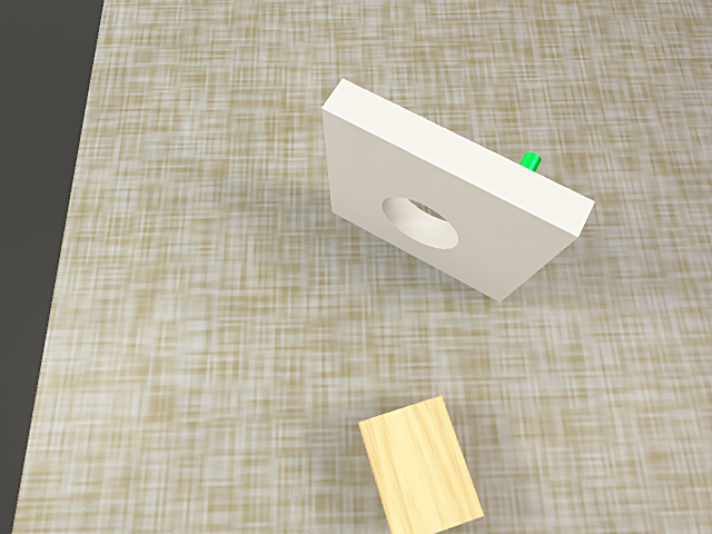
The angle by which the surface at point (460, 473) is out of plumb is 90 degrees.
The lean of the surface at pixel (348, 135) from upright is 0 degrees.
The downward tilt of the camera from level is 72 degrees.
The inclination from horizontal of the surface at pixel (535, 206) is 0 degrees.
